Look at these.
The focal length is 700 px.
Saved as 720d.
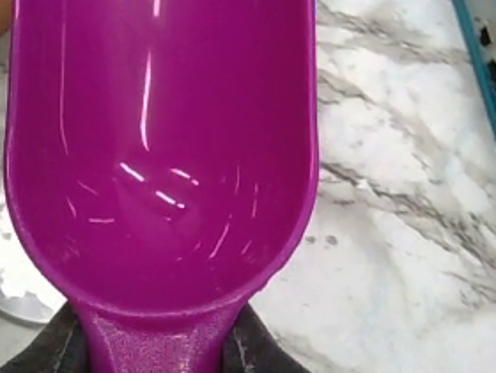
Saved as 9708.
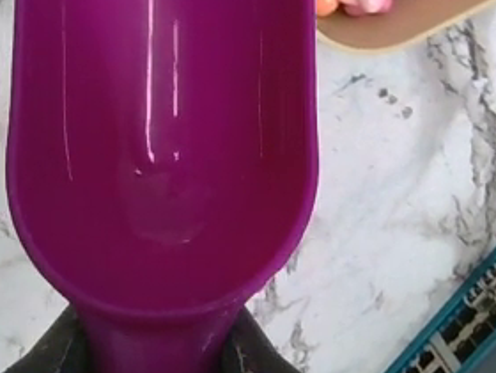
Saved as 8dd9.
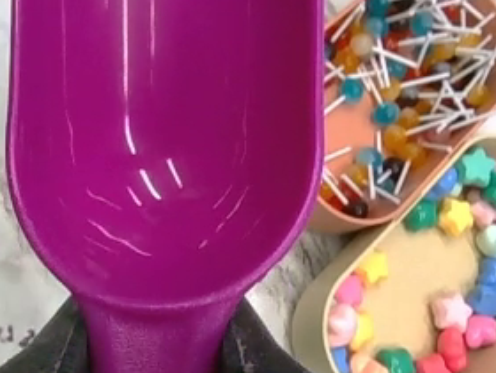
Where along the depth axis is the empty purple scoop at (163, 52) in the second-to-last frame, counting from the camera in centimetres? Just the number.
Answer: 14.9
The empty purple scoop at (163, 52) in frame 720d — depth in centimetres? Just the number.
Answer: 14.5
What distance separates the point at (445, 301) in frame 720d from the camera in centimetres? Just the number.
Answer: 38.0
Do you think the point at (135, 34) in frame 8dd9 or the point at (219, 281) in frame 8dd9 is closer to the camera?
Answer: point at (219, 281) in frame 8dd9
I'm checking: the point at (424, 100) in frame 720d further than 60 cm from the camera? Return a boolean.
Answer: False
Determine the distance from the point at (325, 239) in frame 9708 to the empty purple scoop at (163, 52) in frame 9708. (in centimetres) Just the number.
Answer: 23.0
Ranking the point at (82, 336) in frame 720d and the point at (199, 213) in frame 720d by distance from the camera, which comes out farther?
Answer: point at (199, 213) in frame 720d
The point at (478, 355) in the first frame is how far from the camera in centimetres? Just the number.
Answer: 37.6
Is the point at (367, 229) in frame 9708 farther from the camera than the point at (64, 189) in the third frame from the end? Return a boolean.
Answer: True
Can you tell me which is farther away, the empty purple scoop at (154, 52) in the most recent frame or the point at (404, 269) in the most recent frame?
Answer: point at (404, 269) in the most recent frame
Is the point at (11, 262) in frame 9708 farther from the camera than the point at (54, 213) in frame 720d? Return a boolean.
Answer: True
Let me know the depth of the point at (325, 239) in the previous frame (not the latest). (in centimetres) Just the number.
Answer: 36.5
